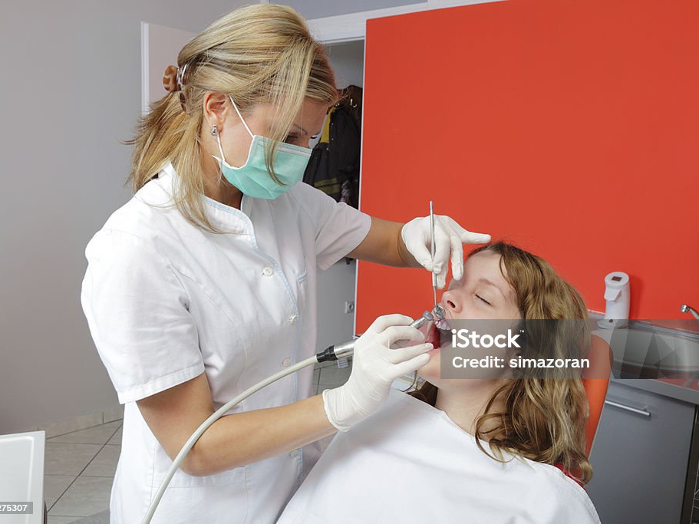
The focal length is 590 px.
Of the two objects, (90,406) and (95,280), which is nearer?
(95,280)

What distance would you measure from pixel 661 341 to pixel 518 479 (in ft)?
4.27

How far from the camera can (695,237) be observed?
6.80 feet

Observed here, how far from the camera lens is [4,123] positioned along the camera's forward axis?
2.65 meters

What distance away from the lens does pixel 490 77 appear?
255 centimetres

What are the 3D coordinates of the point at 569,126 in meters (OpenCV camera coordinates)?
(0.88, -0.54, 2.34)

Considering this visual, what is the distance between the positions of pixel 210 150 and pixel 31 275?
7.06 ft

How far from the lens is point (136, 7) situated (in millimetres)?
3068

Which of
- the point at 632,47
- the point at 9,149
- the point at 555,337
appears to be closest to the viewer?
the point at 555,337

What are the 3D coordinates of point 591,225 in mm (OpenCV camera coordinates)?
(962, -146, 2323)

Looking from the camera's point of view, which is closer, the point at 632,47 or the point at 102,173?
the point at 632,47

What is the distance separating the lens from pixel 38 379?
291cm

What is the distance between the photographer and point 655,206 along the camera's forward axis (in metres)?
2.16

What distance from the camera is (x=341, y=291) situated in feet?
14.0

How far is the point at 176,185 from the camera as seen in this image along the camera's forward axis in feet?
3.43

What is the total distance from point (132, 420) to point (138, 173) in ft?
1.53

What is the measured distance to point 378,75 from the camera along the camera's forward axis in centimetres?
297

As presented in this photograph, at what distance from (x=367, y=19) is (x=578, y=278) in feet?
5.52

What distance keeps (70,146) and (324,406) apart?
2449 mm

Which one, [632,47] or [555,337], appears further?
[632,47]

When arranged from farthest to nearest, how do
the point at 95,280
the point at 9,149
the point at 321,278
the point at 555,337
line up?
the point at 321,278 > the point at 9,149 > the point at 555,337 > the point at 95,280

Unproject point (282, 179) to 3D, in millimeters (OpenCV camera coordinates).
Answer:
(-125, -156, 1116)

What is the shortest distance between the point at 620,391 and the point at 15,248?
2595 mm
